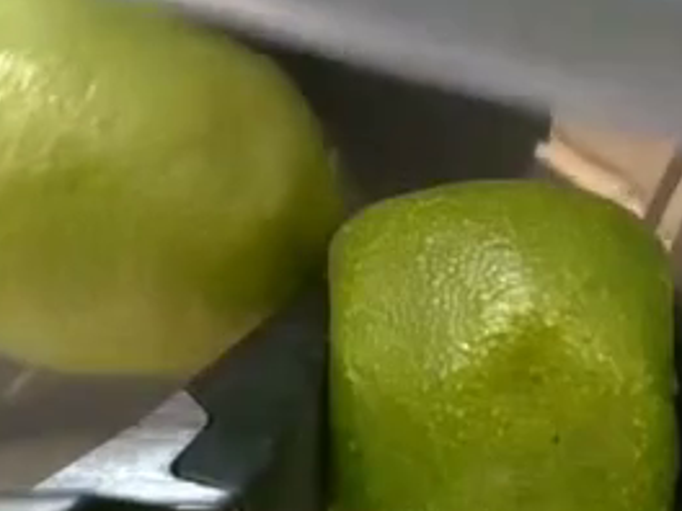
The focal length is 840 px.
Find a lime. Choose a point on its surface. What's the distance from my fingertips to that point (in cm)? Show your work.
Where the fingertips would meet: at (506, 333), depth ~ 10.9 cm
Lime: at (83, 200), depth ~ 9.3 cm
Forward = object depth - fingertip depth = 9.3 - 10.9 = -1.6 cm
Right of the fingertips ~ -4.9 cm
Down from the fingertips ~ -1.7 cm
Total distance = sqrt(forward**2 + right**2 + down**2) = sqrt((-1.6)**2 + (-4.9)**2 + (-1.7)**2) = 5.4 cm
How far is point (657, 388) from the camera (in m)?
0.085
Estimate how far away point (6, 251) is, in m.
0.094
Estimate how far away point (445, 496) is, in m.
0.082
